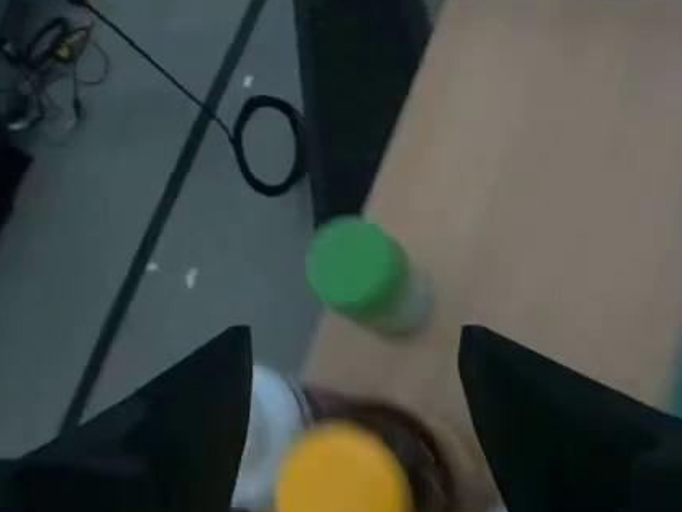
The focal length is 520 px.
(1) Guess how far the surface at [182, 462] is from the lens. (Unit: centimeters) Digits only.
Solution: 6.5
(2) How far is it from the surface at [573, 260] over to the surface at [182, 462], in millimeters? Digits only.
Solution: 297
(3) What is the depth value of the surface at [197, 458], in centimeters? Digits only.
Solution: 7.1
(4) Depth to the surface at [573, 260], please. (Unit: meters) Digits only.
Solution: 0.316
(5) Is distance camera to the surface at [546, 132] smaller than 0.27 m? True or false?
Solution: False.
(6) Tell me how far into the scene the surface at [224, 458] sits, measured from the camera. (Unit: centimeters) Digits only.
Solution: 8.4
